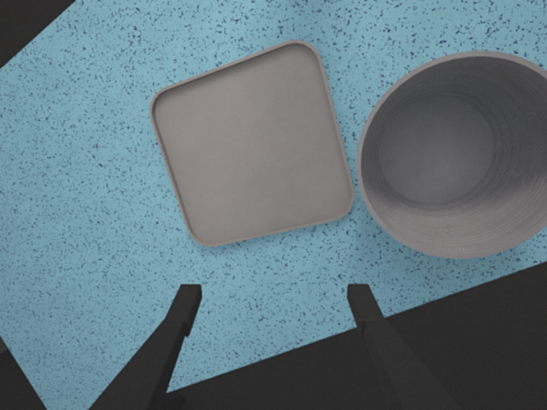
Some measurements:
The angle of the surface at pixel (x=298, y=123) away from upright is 90°.
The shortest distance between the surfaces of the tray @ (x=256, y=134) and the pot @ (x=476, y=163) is 0.03 m.
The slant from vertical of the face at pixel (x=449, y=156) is 90°.
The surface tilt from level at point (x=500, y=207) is 79°.
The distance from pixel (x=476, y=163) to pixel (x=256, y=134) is 0.27 m.
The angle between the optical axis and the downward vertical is 19°.
